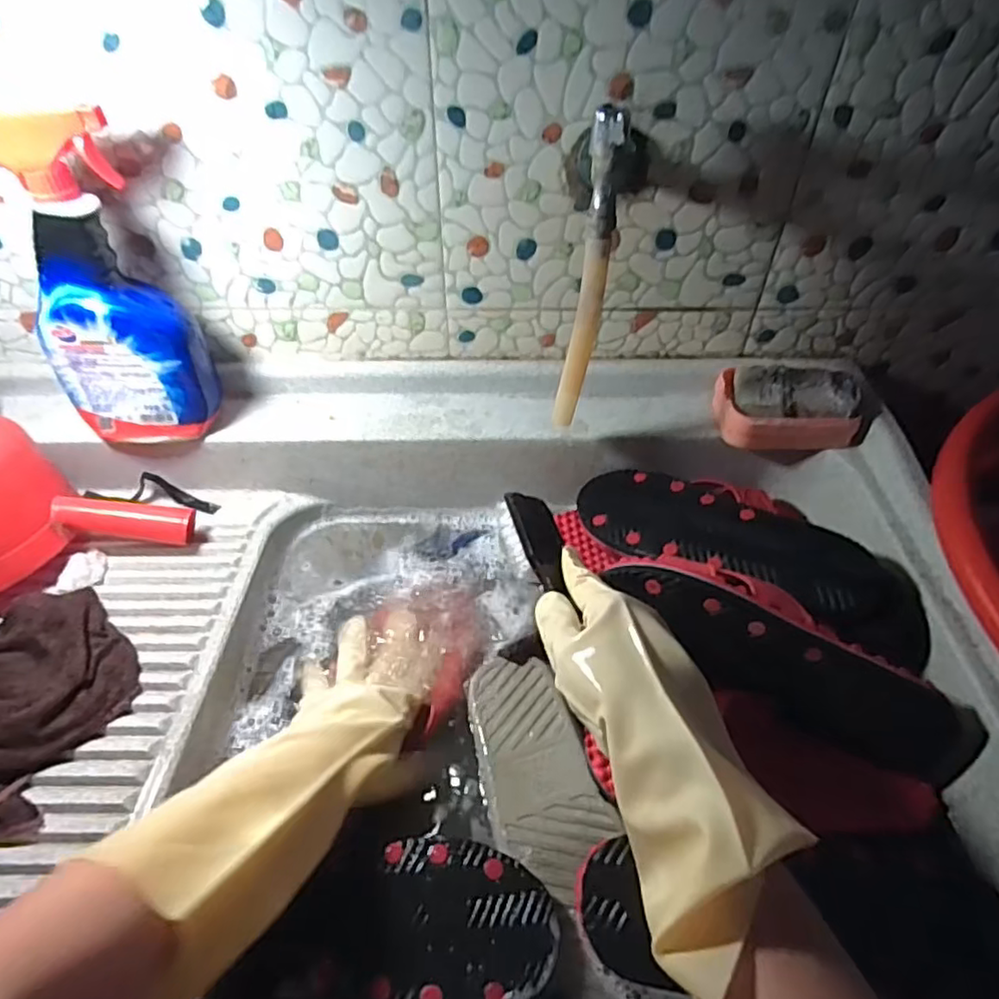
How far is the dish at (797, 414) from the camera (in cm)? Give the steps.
Edges: (711, 408), (862, 408)
True size: about 14.1 cm
Size in the image = 862 - 711 = 151 px
Focal length: about 630 px
Distance = focal length * true size / size in the image = 630 * 14.1 / 151 = 58.8 cm
